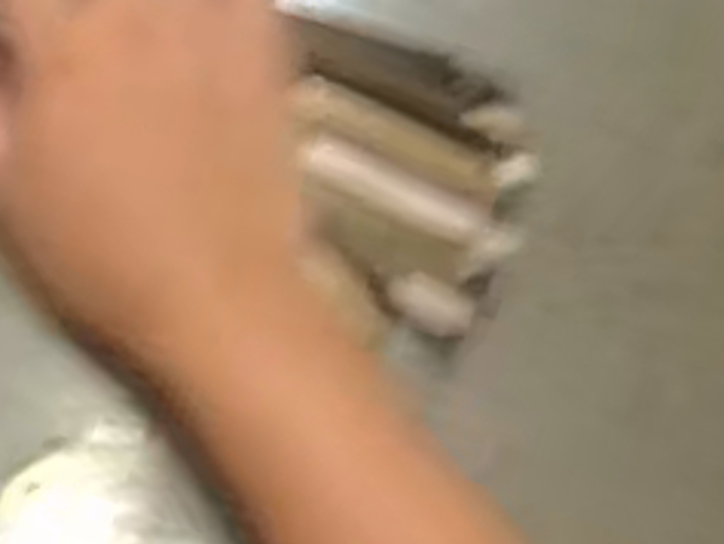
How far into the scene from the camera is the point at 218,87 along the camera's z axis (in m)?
0.43

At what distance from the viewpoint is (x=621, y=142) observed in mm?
490

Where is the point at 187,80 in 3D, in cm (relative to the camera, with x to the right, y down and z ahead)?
(-4.3, -4.7, 42.6)

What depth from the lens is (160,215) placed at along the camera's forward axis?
409 millimetres

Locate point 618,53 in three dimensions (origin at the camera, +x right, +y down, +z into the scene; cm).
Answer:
(7.2, -6.2, 50.1)

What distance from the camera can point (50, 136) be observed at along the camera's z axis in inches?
16.50

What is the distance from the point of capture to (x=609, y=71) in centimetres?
49.8

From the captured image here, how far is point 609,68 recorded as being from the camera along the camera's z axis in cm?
49.9

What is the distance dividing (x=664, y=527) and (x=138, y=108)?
16.3 centimetres

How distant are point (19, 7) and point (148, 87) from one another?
0.04 metres

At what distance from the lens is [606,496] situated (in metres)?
0.44

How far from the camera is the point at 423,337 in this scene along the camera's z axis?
445mm

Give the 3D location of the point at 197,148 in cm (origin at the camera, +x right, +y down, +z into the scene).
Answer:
(-4.0, -3.0, 41.9)

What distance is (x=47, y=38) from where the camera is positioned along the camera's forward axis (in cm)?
42.7

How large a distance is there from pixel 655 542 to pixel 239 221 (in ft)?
0.42

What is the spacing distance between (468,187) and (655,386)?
7.4 cm
